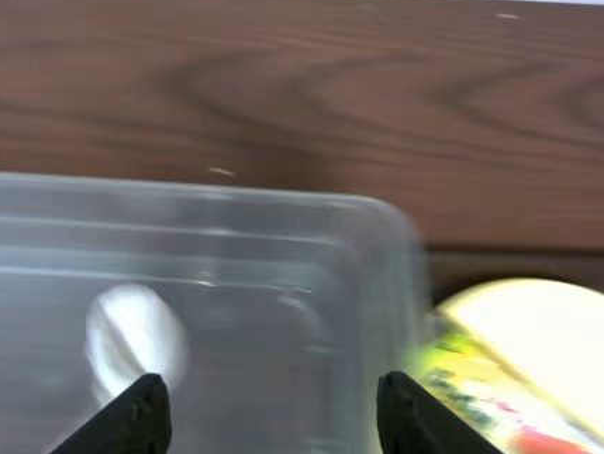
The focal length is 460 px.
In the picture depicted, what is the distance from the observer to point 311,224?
0.191 meters

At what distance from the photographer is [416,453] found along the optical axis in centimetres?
7.4

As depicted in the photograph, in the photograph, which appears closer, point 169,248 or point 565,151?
point 169,248

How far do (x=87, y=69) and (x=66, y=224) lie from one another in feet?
0.479

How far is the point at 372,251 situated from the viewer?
7.17 inches

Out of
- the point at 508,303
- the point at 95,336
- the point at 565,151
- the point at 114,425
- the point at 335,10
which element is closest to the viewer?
the point at 114,425

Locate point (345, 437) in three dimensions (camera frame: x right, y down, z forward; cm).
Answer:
(2.2, 10.6, 22.9)

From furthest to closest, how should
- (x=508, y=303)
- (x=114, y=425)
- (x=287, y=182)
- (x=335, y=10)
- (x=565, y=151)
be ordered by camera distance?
(x=335, y=10) > (x=565, y=151) > (x=287, y=182) > (x=508, y=303) > (x=114, y=425)

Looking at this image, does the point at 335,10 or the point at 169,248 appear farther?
the point at 335,10

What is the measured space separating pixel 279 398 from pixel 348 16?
0.285 m

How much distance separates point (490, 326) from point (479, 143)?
0.133 metres

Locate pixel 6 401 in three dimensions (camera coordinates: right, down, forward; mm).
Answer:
(-148, 87, 216)

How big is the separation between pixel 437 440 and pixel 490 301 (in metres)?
0.215

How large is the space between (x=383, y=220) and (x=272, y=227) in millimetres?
53

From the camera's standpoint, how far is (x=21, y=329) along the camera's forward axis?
232 millimetres

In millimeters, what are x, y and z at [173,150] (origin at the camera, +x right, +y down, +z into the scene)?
(-83, -50, 292)

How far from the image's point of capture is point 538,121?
0.341 m

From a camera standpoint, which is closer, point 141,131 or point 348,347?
point 348,347

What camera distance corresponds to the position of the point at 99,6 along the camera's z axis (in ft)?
1.091

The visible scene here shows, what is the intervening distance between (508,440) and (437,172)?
164 mm

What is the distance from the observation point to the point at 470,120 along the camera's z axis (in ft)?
1.095

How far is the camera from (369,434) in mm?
226

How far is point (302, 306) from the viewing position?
25.3 cm
